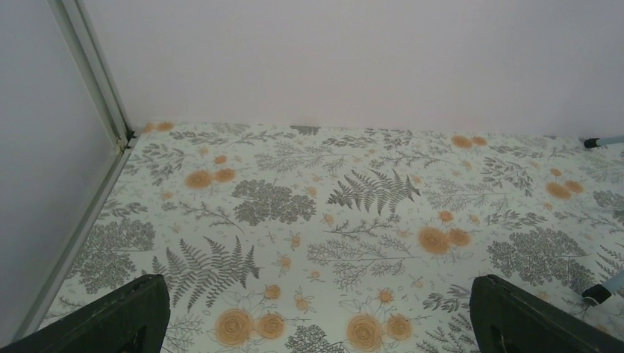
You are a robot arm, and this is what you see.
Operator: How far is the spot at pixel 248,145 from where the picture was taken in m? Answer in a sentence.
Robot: The spot at pixel 248,145 appears at a camera distance of 0.575 meters.
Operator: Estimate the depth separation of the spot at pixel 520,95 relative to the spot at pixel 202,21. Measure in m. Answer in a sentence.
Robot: The additional distance from the camera to the spot at pixel 520,95, beyond the spot at pixel 202,21, is 0.116 meters.
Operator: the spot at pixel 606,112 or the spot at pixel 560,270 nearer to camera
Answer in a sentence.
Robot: Of the spot at pixel 606,112 and the spot at pixel 560,270, nearest the camera position is the spot at pixel 560,270.
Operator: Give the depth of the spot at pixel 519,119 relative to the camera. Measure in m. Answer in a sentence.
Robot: The camera sees the spot at pixel 519,119 at a depth of 0.643 meters.
